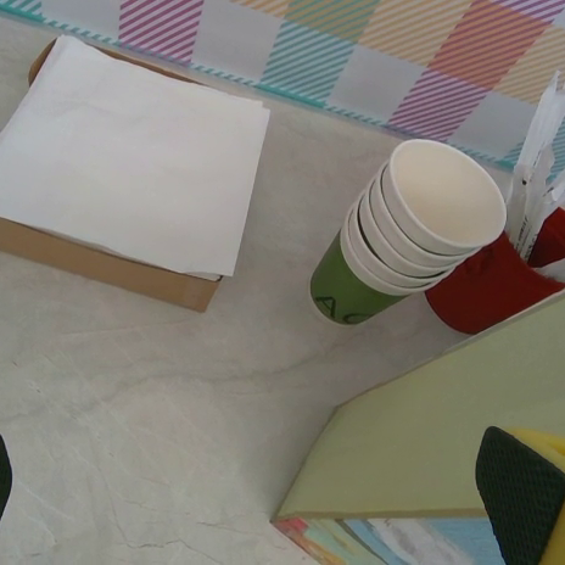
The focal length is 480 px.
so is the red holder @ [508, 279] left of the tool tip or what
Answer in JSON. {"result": false}
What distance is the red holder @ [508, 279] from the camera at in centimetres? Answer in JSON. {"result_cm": 40.4}
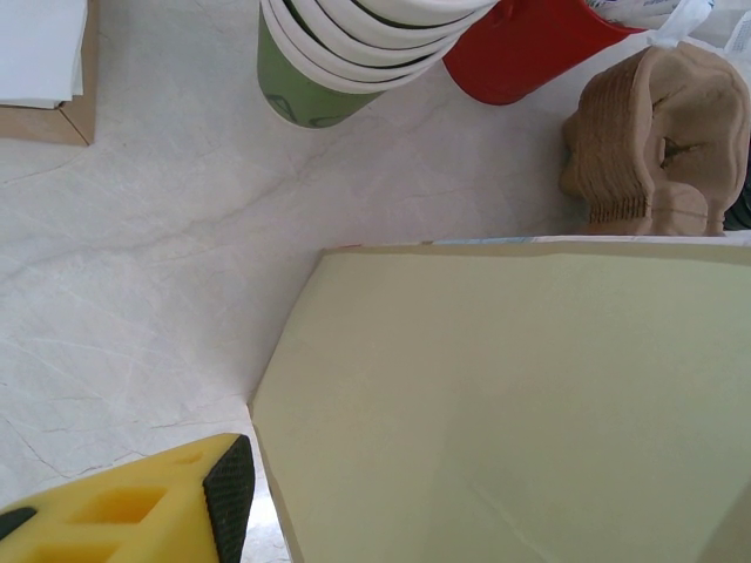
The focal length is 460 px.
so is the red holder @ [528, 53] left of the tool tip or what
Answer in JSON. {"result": false}
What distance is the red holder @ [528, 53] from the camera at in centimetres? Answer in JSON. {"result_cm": 27.2}
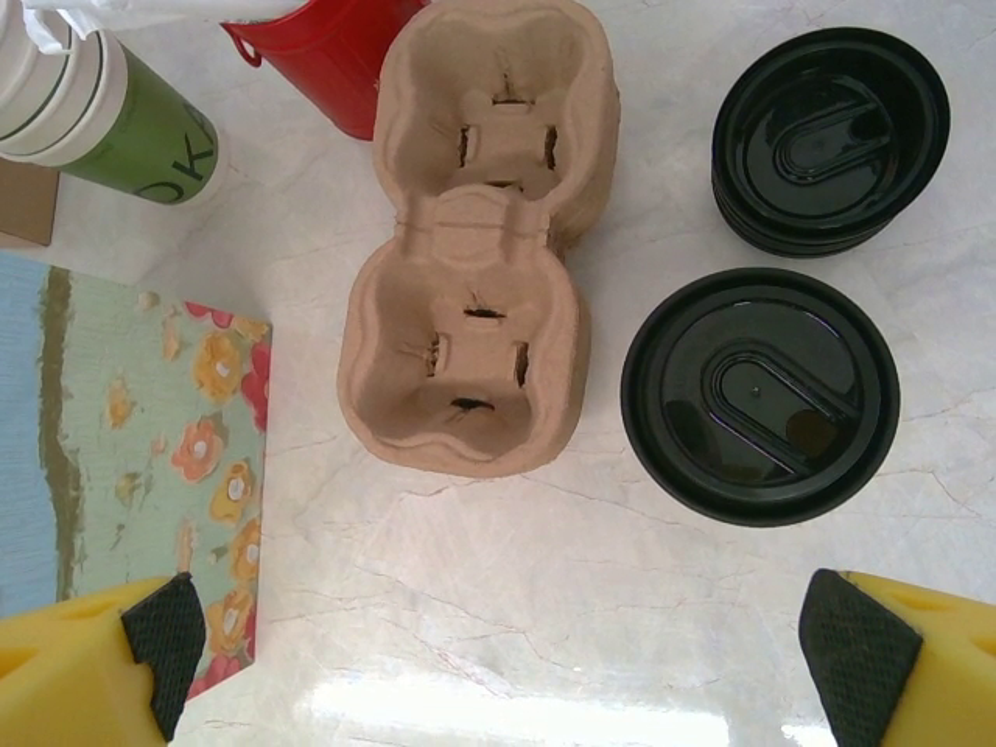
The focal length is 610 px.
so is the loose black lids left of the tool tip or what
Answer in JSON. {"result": false}
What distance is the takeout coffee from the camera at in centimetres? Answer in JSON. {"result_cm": 20.0}
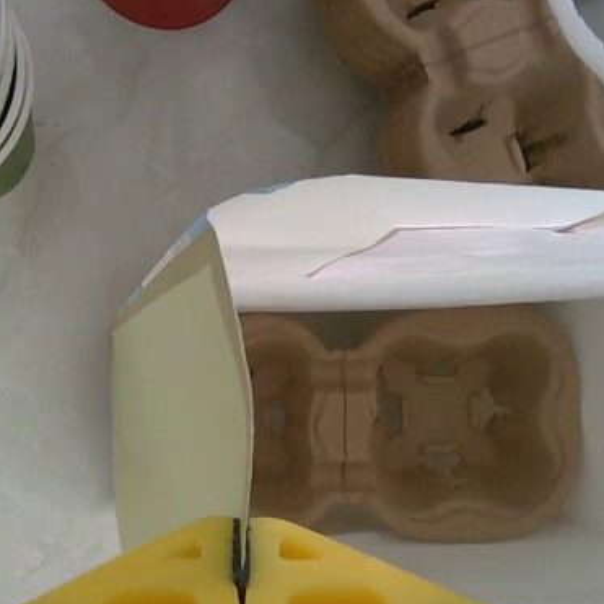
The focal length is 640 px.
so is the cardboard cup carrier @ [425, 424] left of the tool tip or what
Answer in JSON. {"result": false}
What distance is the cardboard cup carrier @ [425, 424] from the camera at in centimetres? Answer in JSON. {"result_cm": 34.6}
